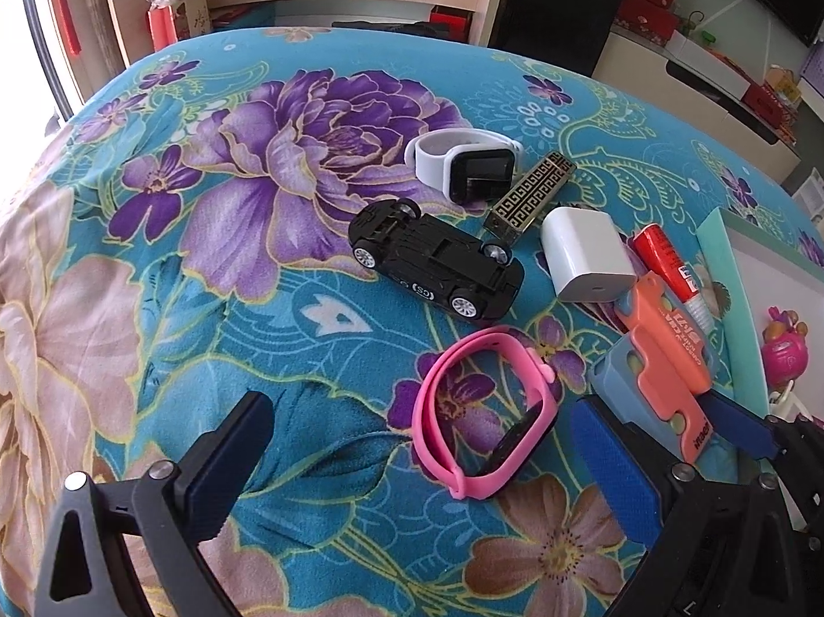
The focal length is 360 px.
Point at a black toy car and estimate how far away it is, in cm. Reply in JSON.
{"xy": [472, 277], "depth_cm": 13.5}
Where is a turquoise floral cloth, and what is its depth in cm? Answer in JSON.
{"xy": [169, 267], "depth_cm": 14.6}
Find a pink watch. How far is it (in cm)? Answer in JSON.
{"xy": [533, 371], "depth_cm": 13.1}
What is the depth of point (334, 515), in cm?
10.6
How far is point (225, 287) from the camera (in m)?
0.145
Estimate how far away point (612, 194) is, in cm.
21.8
